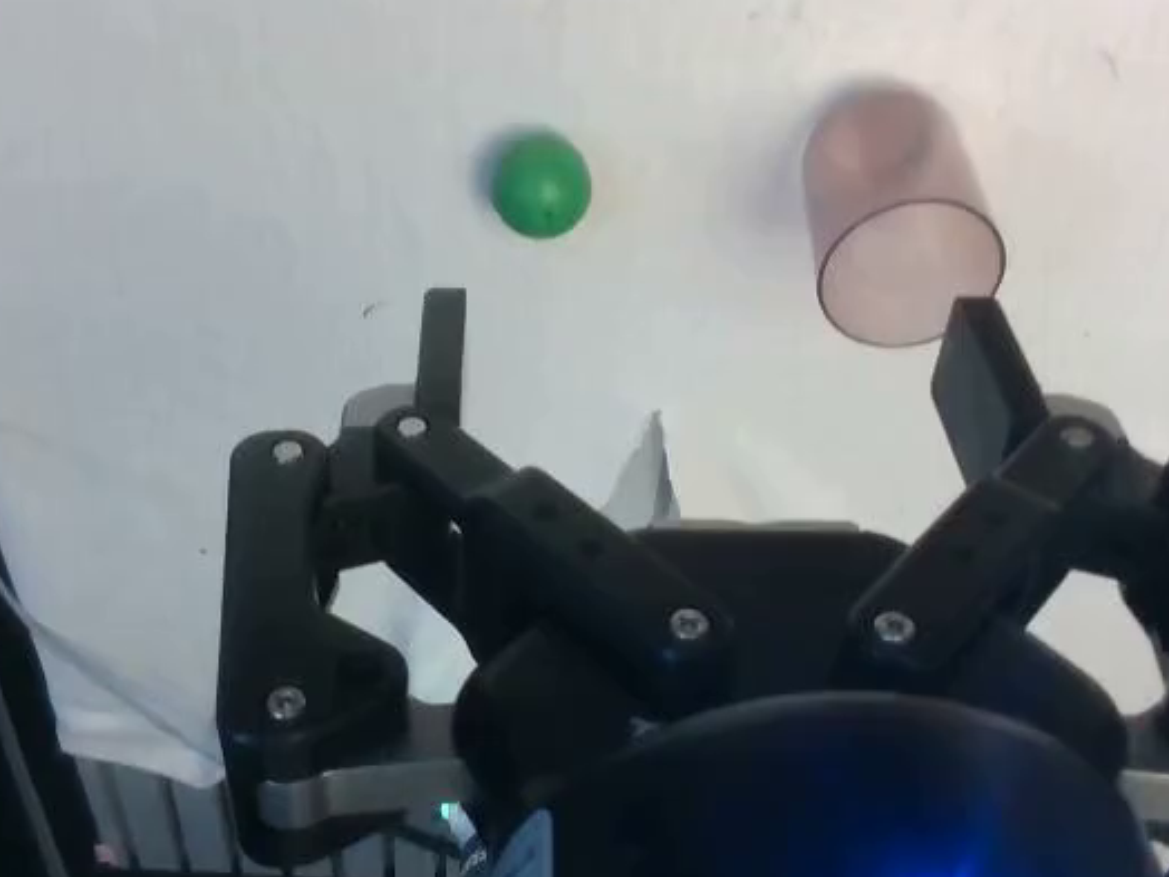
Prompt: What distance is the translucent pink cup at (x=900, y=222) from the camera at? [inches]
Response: 19.8 in.

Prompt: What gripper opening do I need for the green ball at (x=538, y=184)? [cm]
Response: 4.2 cm.

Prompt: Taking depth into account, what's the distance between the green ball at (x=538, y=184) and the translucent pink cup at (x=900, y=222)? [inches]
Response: 5.9 in.

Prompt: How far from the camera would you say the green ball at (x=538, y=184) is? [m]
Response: 0.568 m.

